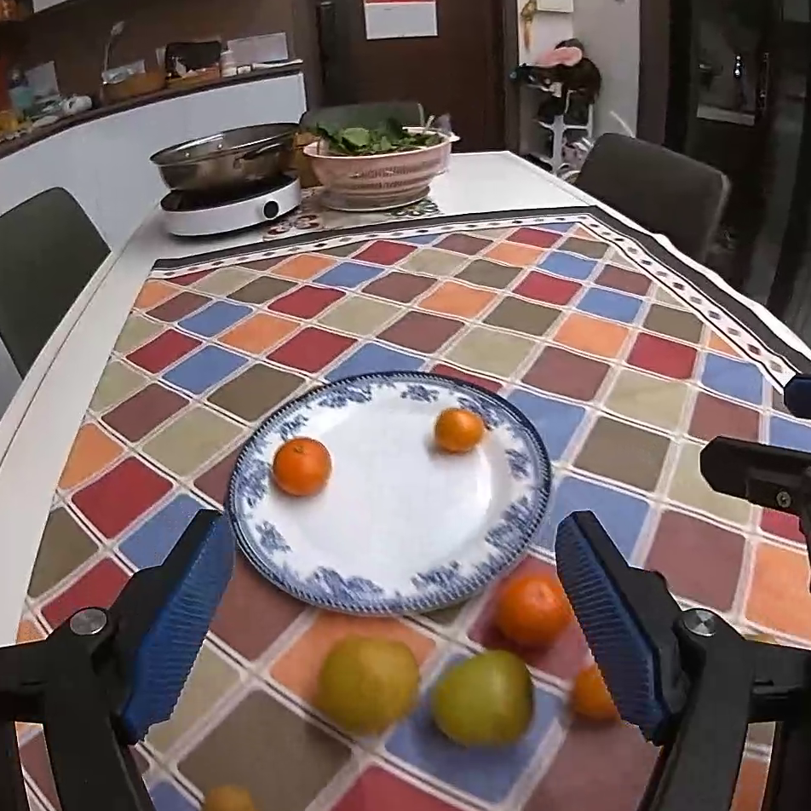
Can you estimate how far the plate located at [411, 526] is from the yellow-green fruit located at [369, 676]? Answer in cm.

12.5 cm

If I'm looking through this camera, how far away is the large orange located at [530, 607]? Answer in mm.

238 mm

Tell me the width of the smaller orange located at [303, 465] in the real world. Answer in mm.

39 mm

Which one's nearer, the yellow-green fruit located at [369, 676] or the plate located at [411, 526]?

the yellow-green fruit

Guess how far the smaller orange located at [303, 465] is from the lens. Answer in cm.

33.2 cm

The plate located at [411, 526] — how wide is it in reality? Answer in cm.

21.2 cm

